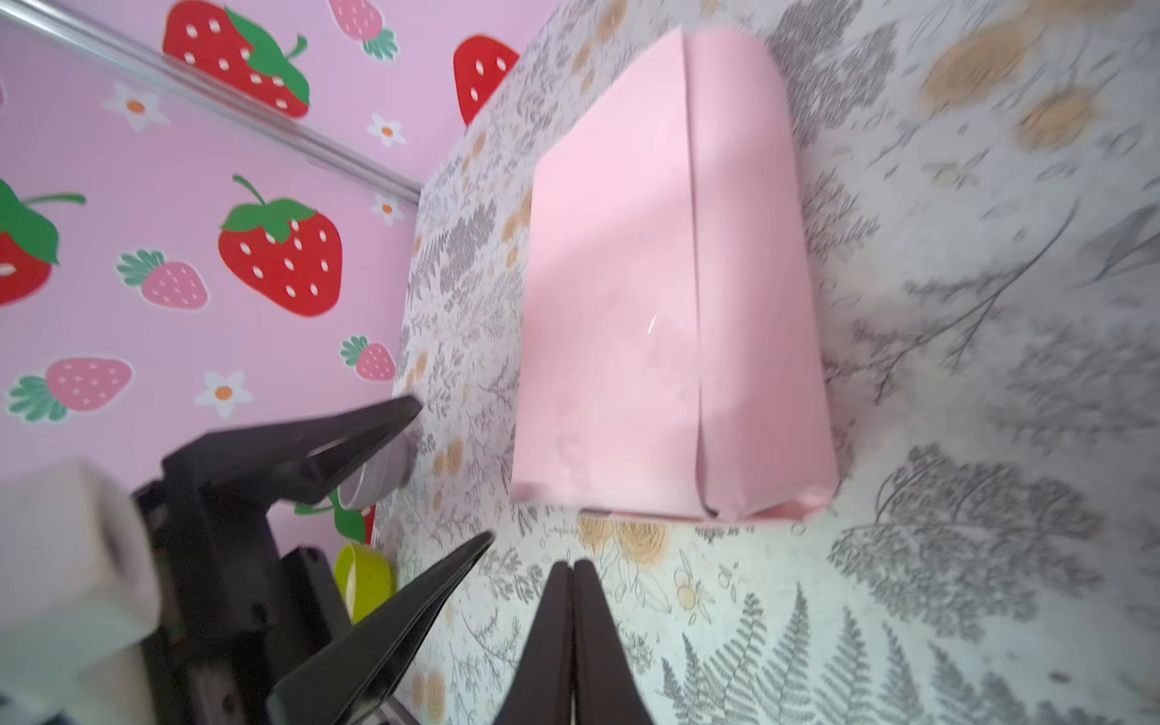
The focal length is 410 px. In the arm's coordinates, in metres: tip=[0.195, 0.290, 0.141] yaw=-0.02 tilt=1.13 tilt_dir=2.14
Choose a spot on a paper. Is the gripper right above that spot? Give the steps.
Paper: at (626, 282)
Going straight down, the gripper lands at: (805, 555)
Offset right in the image ≈ -0.018 m
Offset up in the image ≈ 0.102 m
Image right, in the arm's axes = (cos(yaw), sin(yaw)) = (cos(-0.02), sin(-0.02)) = (1.000, -0.020)
Image up, in the arm's axes = (-sin(yaw), cos(yaw)) = (0.020, 1.000)
Move = offset right · image right + offset up · image up = -0.018 · (1.000, -0.020) + 0.102 · (0.020, 1.000) = (-0.016, 0.102) m
Goal = tip + move = (0.195, 0.290) + (-0.016, 0.102) = (0.179, 0.392) m
Length of the move = √((-0.016)² + 0.102²) = 0.103 m
Lined up (within 0.02 m)? 0.103 ≥ 0.02, so no
